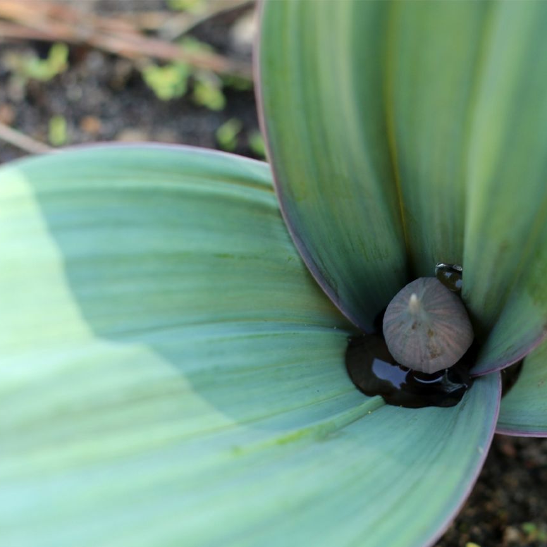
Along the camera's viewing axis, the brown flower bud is 26.7 cm out.
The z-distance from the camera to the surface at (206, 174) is 28.0 cm.
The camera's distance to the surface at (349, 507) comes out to 23.5 cm.
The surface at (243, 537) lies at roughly 22.6 cm from the camera.
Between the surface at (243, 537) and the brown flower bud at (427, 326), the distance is 7.0 cm.
